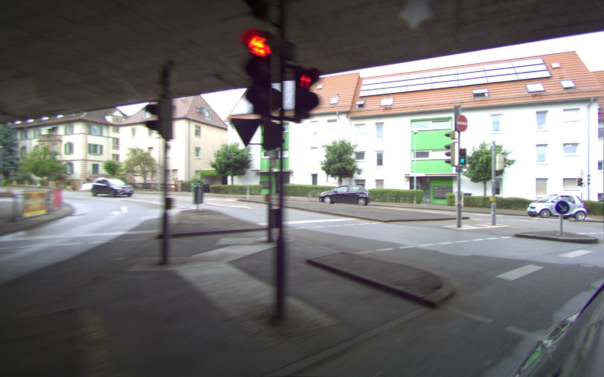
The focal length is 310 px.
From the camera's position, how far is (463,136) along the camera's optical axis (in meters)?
28.1

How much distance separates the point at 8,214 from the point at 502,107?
33306mm

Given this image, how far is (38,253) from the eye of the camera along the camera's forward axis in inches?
252

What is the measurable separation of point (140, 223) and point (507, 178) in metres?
28.5

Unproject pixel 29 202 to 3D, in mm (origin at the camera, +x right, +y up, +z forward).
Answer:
(-9697, -606, 11264)

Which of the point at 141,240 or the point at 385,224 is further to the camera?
the point at 385,224

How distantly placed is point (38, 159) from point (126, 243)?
50976 millimetres

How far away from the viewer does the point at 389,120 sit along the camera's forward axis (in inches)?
1200

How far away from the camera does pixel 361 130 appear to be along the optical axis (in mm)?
31814

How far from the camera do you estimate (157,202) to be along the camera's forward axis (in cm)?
2053

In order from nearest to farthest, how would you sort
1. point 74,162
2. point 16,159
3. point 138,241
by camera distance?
point 138,241, point 74,162, point 16,159

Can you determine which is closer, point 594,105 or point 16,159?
point 594,105

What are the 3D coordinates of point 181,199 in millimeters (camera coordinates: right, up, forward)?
(-8397, -1043, 22440)

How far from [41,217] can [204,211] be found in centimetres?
581

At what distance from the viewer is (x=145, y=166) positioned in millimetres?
38416

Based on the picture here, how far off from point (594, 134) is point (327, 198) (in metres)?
21.9

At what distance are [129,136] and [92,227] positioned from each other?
39.3 m

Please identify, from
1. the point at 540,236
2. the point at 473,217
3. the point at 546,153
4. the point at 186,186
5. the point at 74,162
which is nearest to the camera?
the point at 540,236

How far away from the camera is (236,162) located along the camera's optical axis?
33353 millimetres

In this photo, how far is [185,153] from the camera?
4030cm

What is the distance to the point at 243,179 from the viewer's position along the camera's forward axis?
36439mm

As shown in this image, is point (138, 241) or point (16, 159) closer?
point (138, 241)

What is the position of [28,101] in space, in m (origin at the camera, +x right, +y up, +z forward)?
(-9.29, 2.78, 10.76)
